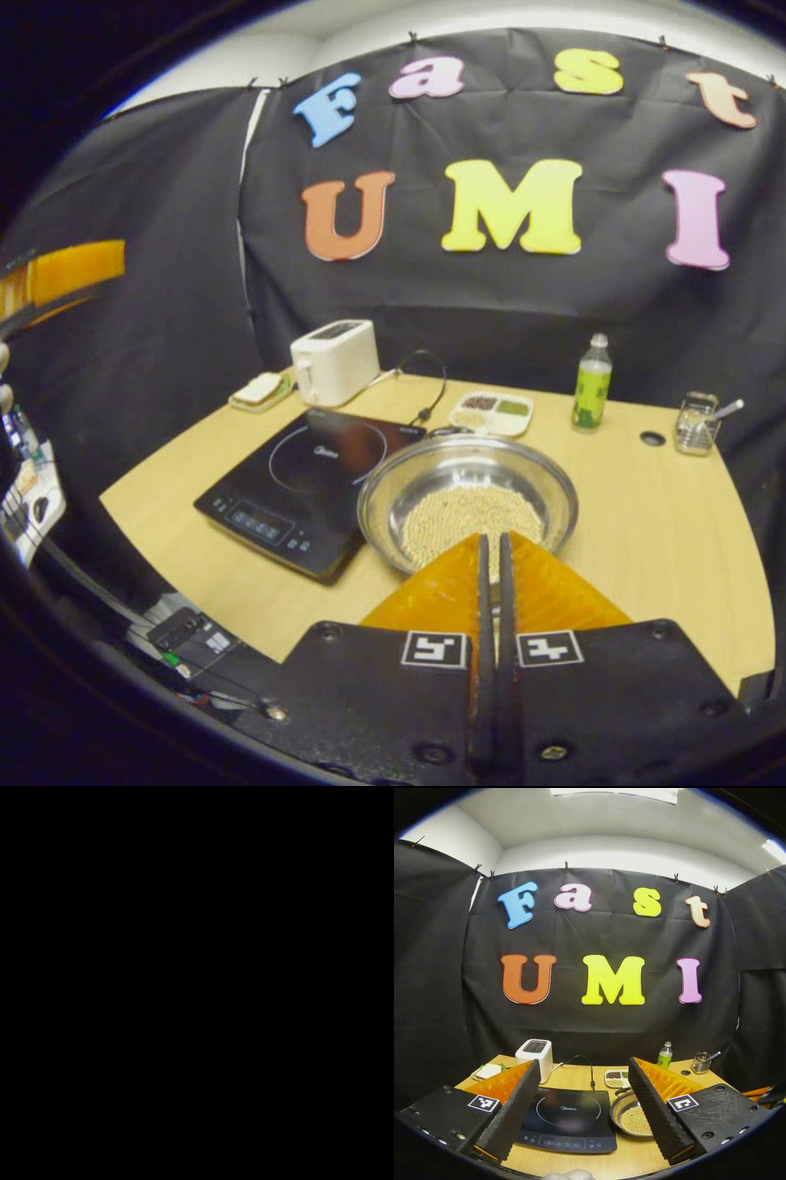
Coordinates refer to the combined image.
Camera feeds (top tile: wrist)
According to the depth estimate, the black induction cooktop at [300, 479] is 50.4 centimeters from the camera.
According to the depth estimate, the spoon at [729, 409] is 41.6 centimeters from the camera.
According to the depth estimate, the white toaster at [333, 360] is 76.6 centimeters from the camera.
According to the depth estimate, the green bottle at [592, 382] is 55.5 centimeters from the camera.
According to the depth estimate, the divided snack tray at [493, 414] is 69.2 centimeters from the camera.
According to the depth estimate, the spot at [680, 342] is 64.3 centimeters from the camera.
